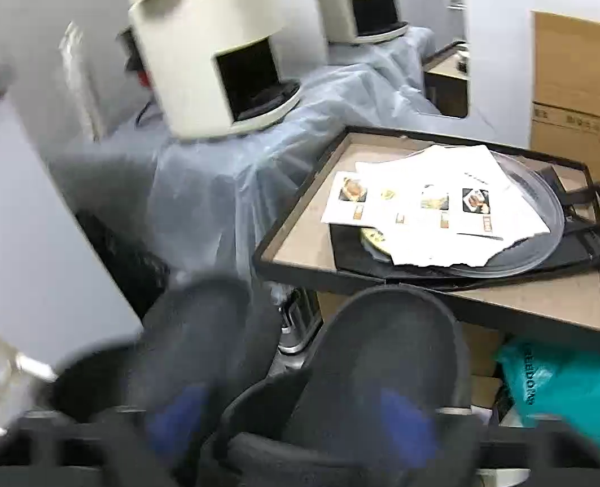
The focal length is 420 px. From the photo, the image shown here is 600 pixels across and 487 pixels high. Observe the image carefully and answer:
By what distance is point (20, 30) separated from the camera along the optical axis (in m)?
0.724

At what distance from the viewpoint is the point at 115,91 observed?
34.74 inches

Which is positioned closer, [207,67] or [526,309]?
[526,309]

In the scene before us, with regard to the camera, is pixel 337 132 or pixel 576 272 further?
pixel 337 132

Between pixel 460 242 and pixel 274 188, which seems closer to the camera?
pixel 460 242

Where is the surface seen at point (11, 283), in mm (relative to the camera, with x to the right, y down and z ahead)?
(-375, 41, 450)

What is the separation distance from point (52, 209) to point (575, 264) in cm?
65.4

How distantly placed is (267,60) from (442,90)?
0.449 m

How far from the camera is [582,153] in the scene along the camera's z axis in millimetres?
588

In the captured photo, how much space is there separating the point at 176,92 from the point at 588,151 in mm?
674

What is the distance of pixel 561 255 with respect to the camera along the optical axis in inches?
16.41

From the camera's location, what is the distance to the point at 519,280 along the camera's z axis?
41.0 centimetres

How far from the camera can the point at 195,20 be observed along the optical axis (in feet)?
1.633

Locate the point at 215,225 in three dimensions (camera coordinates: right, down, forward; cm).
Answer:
(-12.7, -2.9, 62.0)

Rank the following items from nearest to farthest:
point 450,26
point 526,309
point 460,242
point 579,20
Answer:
1. point 526,309
2. point 460,242
3. point 579,20
4. point 450,26

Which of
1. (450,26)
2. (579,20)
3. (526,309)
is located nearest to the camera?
(526,309)

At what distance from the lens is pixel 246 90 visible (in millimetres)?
624

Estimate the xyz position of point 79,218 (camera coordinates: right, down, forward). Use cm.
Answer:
(-48.2, -6.4, 82.8)

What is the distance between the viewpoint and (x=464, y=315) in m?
0.400

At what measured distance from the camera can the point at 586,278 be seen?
399mm

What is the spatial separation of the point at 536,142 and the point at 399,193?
13.24 inches

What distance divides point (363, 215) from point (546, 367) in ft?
0.994

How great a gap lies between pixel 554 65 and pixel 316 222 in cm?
48.3
